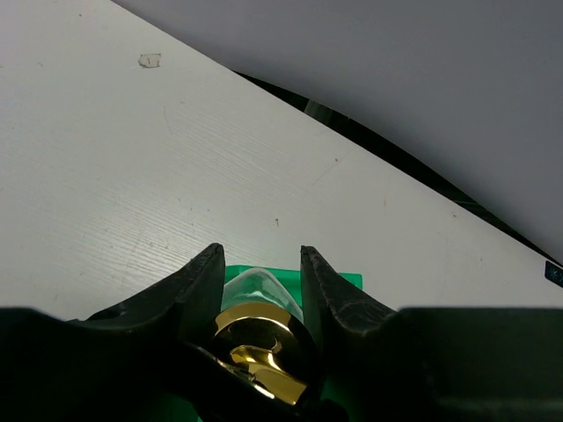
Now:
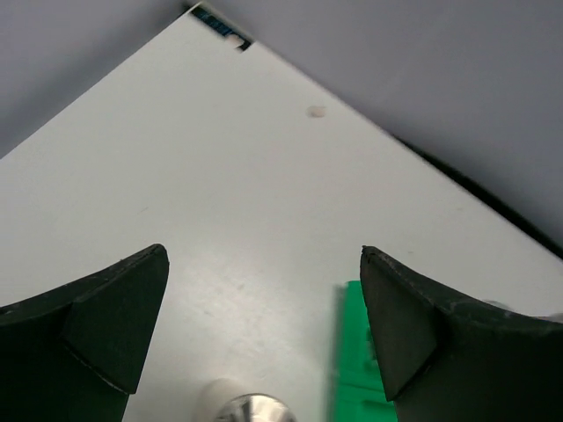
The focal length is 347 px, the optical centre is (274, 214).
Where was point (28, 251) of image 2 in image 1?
out of view
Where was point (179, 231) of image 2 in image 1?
out of view
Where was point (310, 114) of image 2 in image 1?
[144, 65]
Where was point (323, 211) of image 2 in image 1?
[166, 186]
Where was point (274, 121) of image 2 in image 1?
[94, 79]
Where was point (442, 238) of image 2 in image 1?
[318, 197]
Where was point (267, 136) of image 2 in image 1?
[86, 100]
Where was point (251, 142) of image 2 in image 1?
[62, 110]
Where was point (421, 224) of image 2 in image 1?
[293, 184]
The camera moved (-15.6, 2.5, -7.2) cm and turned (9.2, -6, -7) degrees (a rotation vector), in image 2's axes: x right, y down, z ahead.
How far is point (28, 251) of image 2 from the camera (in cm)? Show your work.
Match in image 1: out of view, so can't triangulate
Estimated depth ≈ 38.1 cm
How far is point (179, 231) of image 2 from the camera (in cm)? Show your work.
Match in image 1: out of view, so can't triangulate
Estimated depth ≈ 43.4 cm
